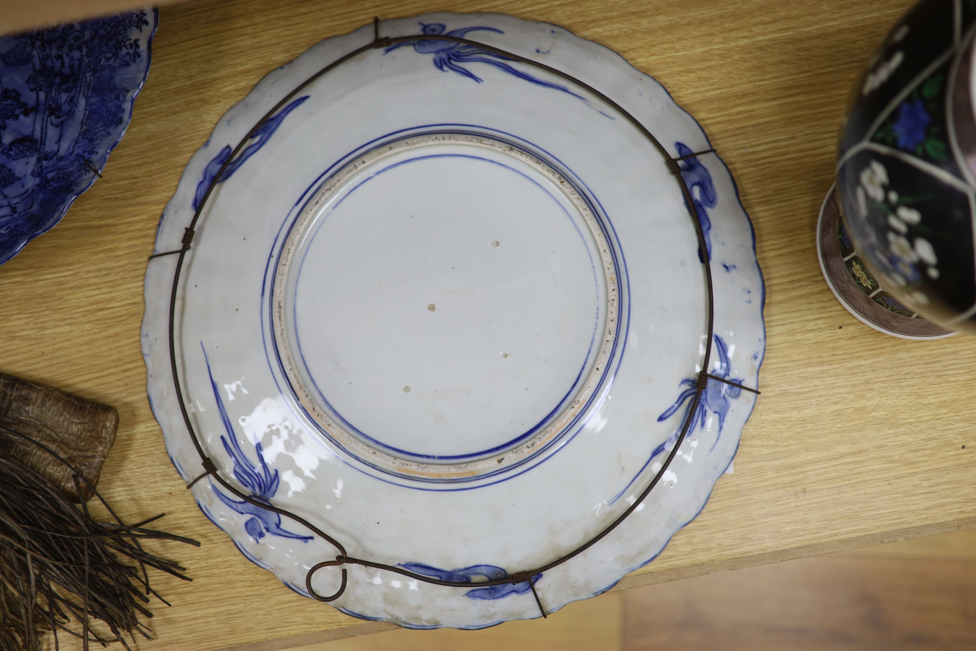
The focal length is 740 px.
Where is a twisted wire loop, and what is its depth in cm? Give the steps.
Location: (311, 526)
Opposite edges: (306, 585), (604, 97)
Span in pixels = √((604 − 306)² + (585 − 97)²) = 572 px
Actual span ≈ 28.0 cm
Depth = focal length × actual span / span in pixels = 740 × 28.0 / 572 = 36.2 cm
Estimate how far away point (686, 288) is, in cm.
36.2
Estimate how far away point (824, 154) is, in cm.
40.5
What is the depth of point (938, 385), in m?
0.402
